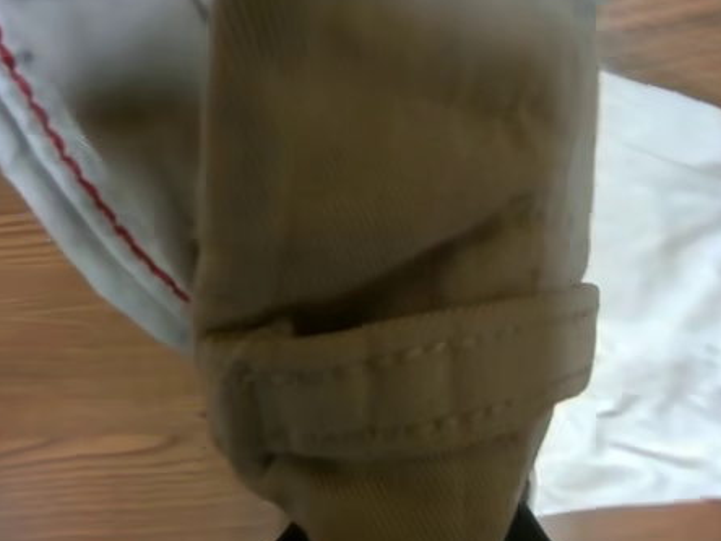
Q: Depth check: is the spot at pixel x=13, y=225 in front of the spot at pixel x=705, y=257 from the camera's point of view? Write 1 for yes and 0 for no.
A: 0
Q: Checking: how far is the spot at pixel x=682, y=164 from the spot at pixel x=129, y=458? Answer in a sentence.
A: It comes to 43.4 cm.
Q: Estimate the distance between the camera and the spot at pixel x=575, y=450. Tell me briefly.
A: 36.2 cm from the camera.
